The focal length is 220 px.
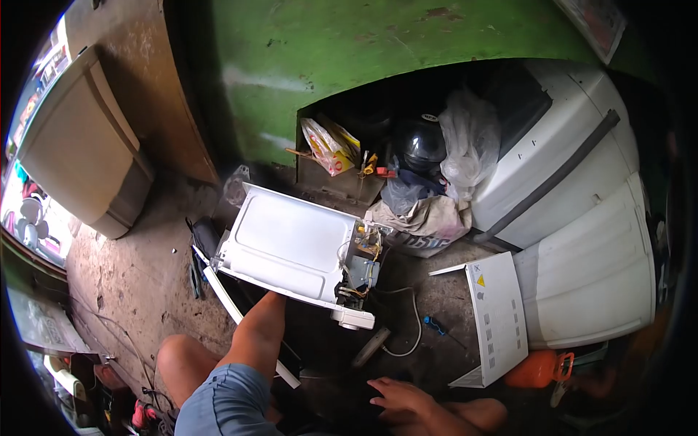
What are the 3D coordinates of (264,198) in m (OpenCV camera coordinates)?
(-0.222, -0.045, 0.603)

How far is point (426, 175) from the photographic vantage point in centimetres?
76.1

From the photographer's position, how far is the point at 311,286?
536 mm

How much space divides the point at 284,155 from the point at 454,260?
32.62 inches

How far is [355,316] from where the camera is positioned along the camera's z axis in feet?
1.633

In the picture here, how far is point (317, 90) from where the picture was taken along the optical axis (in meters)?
0.483

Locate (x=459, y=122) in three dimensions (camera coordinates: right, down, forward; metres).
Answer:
(0.380, -0.300, 0.613)

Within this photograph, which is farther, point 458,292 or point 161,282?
point 458,292

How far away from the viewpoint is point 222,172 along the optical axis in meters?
0.839

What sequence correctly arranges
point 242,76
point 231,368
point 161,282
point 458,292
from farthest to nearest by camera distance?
point 458,292 → point 161,282 → point 242,76 → point 231,368

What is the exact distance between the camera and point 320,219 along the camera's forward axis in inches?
24.10

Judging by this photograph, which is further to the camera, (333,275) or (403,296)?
(403,296)

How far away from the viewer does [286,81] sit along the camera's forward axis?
475 millimetres

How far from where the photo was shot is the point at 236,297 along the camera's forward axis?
0.647 meters

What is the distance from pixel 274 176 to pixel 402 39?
68.9 centimetres

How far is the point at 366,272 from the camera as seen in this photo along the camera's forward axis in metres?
0.598

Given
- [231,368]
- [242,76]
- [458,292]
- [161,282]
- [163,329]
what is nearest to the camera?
[231,368]

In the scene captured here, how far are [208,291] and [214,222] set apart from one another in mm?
267

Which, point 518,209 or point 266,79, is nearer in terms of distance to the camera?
point 266,79

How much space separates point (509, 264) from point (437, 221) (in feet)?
1.182

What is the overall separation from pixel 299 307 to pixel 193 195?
0.700 m

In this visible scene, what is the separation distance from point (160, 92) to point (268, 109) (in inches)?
14.35

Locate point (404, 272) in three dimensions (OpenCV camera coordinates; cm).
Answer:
(24.0, 22.5, 83.8)
